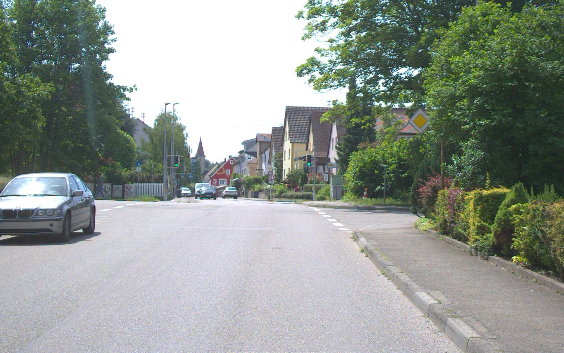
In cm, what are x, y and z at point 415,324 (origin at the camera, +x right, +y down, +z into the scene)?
(131, 146, 976)

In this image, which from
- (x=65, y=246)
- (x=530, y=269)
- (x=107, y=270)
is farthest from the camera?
(x=65, y=246)

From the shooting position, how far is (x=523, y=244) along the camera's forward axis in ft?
41.9

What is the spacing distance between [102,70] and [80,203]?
144ft

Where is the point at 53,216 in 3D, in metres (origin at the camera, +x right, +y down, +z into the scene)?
(-4.45, 0.85, 19.75)

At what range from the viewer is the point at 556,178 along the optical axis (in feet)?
55.4

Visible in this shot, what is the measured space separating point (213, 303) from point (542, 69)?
25.8 ft

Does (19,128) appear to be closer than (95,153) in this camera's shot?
Yes

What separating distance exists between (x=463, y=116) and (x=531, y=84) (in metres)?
1.39

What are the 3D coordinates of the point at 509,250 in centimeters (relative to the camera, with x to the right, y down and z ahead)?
(327, 110, 1438)

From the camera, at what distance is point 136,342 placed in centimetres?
866

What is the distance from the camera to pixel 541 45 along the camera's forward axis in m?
16.7

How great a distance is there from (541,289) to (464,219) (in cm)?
653

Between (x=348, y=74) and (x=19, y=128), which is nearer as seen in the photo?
(x=19, y=128)

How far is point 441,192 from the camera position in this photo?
22.0 m

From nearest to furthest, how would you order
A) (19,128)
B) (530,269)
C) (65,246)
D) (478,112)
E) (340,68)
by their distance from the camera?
1. (530,269)
2. (478,112)
3. (65,246)
4. (19,128)
5. (340,68)

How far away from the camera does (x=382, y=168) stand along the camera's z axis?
52.2 m

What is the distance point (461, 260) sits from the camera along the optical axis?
48.6 feet

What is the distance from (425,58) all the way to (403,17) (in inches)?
264

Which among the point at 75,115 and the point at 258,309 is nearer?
the point at 258,309

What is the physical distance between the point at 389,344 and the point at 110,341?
2410 millimetres

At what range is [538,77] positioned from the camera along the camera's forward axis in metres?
16.9

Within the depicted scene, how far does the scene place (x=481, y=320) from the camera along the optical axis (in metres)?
9.21
